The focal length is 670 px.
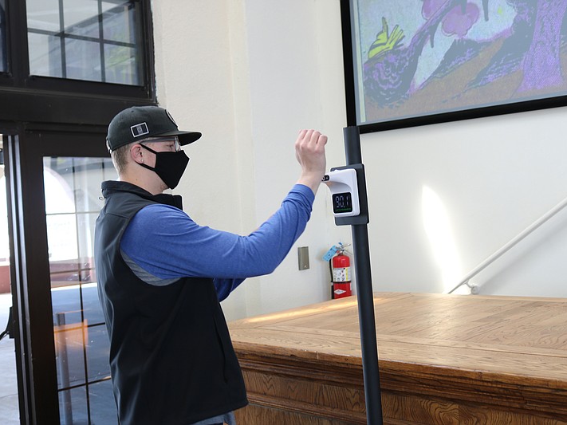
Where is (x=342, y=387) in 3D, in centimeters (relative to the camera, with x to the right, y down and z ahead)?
(16, 49, 188)

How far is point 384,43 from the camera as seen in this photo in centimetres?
387

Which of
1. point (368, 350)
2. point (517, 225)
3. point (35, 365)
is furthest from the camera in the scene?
point (517, 225)

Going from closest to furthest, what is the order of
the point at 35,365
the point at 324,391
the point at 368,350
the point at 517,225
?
the point at 368,350 < the point at 324,391 < the point at 35,365 < the point at 517,225

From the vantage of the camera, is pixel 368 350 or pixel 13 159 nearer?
pixel 368 350

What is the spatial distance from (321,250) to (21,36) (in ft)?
6.80

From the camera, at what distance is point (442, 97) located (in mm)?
3648

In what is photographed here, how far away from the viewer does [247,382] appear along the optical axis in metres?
2.14

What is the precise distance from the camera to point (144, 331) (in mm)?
1441

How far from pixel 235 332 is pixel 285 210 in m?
0.94

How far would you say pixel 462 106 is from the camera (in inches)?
140

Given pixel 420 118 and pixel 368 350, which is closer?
pixel 368 350

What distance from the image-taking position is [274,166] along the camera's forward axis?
3.78 m

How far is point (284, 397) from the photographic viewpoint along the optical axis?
6.70ft

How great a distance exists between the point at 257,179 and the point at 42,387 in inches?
59.6

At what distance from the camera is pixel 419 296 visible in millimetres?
2968

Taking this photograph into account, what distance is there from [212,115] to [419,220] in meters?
1.29

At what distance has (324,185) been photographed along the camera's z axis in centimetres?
400

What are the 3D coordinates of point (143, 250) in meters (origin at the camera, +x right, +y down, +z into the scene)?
(-0.30, 0.08, 1.44)

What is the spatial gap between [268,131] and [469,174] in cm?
111

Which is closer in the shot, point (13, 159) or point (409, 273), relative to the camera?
point (13, 159)

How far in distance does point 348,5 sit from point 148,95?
1394 mm

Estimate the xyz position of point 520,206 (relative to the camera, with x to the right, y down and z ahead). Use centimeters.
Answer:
(119, -3, 339)
